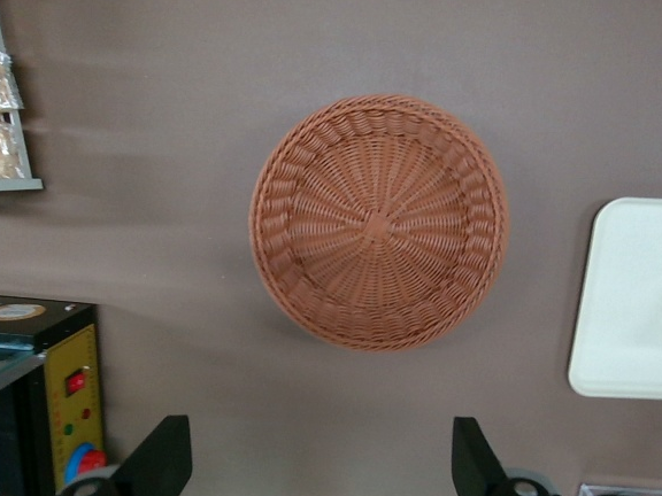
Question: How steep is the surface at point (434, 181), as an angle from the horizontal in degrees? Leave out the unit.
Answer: 2

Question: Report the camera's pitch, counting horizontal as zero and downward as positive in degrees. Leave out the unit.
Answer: 79

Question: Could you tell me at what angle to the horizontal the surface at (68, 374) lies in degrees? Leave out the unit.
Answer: 88

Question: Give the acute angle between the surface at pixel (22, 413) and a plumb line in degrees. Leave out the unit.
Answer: 48

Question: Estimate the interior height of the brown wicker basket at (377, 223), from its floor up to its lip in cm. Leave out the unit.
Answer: 4.9

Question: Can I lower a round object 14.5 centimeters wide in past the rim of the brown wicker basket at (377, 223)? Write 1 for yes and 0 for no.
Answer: 1

